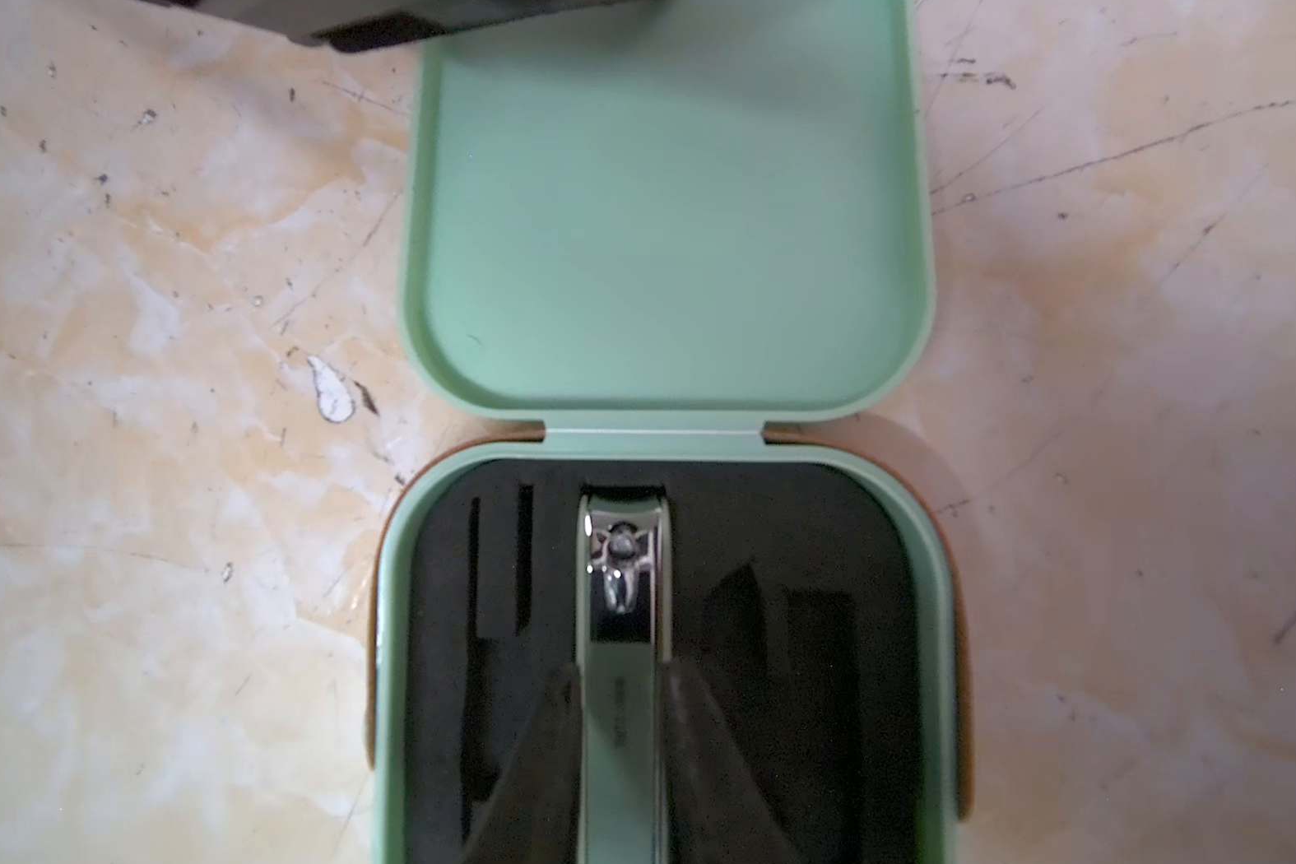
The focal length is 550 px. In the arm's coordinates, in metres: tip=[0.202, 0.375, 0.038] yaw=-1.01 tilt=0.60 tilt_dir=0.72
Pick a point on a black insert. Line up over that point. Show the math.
Black insert: at (761, 528)
Spot straight below the gripper: (623, 683)
Error right in the picture ≈ 0.028 m
Error up in the picture ≈ 0.028 m
Picture right, in the arm's axes = (cos(yaw), sin(yaw)) = (cos(-1.01), sin(-1.01)) = (0.532, -0.847)
Picture up, in the arm's axes = (-sin(yaw), cos(yaw)) = (0.847, 0.532)
Move = error right × picture right + error up × picture up = 0.028 × (0.532, -0.847) + 0.028 × (0.847, 0.532) = (0.039, -0.009) m
Target = tip + move = (0.202, 0.375) + (0.039, -0.009) = (0.241, 0.366) m
Length of the move = √(0.039² + (-0.009)²) = 0.040 m
Lined up before moving (within 0.02 m)? 0.040 ≥ 0.02, so no
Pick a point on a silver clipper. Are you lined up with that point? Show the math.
Silver clipper: at (624, 596)
Spot straight below the gripper: (623, 683)
Error right in the picture ≈ 0.000 m
Error up in the picture ≈ 0.015 m
Picture right, in the arm's axes = (cos(yaw), sin(yaw)) = (cos(-1.01), sin(-1.01)) = (0.532, -0.847)
Picture up, in the arm's axes = (-sin(yaw), cos(yaw)) = (0.847, 0.532)
Move = error right × picture right + error up × picture up = 0.000 × (0.532, -0.847) + 0.015 × (0.847, 0.532) = (0.013, 0.008) m
Target = tip + move = (0.202, 0.375) + (0.013, 0.008) = (0.215, 0.383) m
Length of the move = √(0.013² + 0.008²) = 0.015 m
Lined up (within 0.02 m)? 0.015 < 0.02, so yes
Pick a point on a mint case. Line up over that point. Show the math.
Mint case: at (932, 639)
Spot straight below the gripper: (623, 683)
Error right in the picture ≈ 0.062 m
Error up in the picture ≈ 0.008 m
Picture right, in the arm's axes = (cos(yaw), sin(yaw)) = (cos(-1.01), sin(-1.01)) = (0.532, -0.847)
Picture up, in the arm's axes = (-sin(yaw), cos(yaw)) = (0.847, 0.532)
Move = error right × picture right + error up × picture up = 0.062 × (0.532, -0.847) + 0.008 × (0.847, 0.532) = (0.040, -0.048) m
Target = tip + move = (0.202, 0.375) + (0.040, -0.048) = (0.242, 0.327) m
Length of the move = √(0.040² + (-0.048)²) = 0.062 m
Lined up before moving (within 0.02 m)? 0.062 ≥ 0.02, so no
